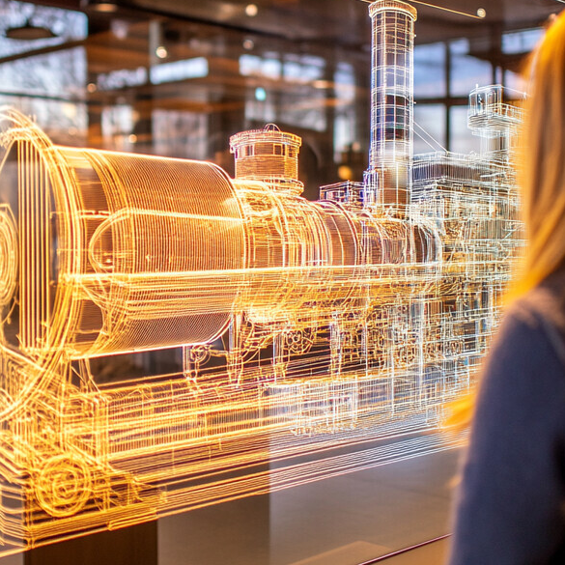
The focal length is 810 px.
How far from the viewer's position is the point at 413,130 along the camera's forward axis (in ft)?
8.88

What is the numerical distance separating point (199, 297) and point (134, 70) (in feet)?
2.00

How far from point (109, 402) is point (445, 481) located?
56.3 inches

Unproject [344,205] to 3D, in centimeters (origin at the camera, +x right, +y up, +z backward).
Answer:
(19, 24, -248)

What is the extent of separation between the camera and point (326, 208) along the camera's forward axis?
2.41 m

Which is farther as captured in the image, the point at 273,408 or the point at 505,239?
the point at 505,239

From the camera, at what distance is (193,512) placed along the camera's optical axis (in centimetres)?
221

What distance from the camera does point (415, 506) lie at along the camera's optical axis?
2829mm

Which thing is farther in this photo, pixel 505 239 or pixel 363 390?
pixel 505 239

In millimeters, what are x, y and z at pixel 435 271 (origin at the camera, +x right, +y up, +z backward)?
(516, 36, -2767)

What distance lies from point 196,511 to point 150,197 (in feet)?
2.81

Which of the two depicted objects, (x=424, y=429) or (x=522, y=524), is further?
(x=424, y=429)

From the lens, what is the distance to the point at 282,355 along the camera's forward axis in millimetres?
2317

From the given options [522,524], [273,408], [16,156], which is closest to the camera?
[522,524]

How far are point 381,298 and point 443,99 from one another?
2.49 ft

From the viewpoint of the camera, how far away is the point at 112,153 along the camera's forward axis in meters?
2.00

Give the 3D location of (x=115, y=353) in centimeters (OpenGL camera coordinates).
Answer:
(-41, -17, -199)

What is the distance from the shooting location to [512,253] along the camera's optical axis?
3079 mm

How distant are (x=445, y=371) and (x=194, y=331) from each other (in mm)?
1071

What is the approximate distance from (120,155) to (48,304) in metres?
0.41

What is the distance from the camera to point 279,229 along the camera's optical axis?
226 cm

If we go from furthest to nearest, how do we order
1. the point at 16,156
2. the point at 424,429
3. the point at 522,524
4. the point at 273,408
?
the point at 424,429
the point at 273,408
the point at 16,156
the point at 522,524

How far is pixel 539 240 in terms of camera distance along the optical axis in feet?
3.02
